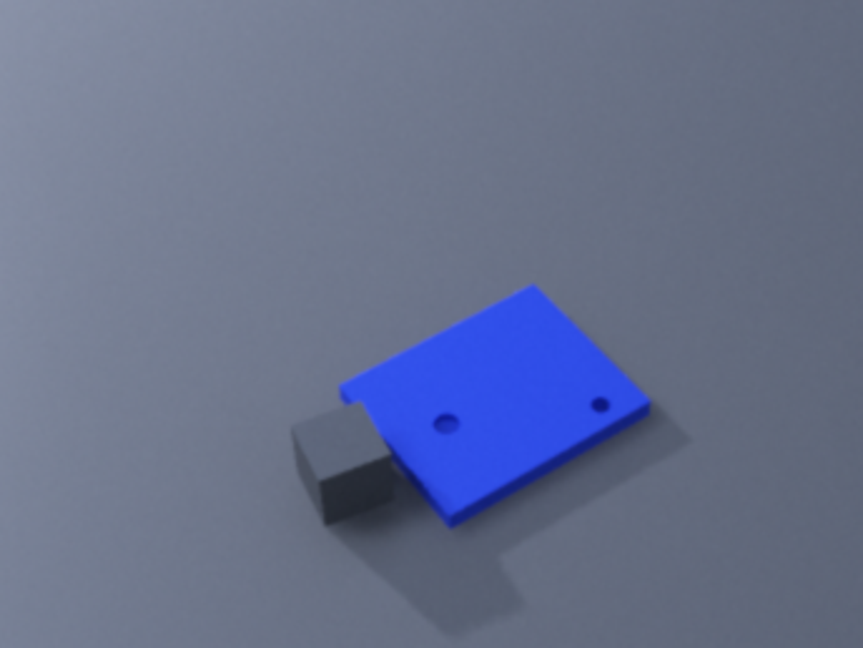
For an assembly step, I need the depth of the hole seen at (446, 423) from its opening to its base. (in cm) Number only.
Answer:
0.5
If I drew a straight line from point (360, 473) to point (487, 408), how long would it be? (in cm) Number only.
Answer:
8.2
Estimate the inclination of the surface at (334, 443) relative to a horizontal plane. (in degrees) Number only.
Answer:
0
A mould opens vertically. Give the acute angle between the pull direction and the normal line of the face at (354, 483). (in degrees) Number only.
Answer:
89
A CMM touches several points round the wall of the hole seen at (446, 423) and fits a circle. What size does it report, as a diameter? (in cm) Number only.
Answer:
1.3
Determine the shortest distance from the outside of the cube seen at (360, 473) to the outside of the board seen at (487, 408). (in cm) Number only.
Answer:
0.6
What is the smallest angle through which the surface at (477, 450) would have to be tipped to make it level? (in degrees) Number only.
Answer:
0
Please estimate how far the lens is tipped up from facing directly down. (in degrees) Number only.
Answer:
42
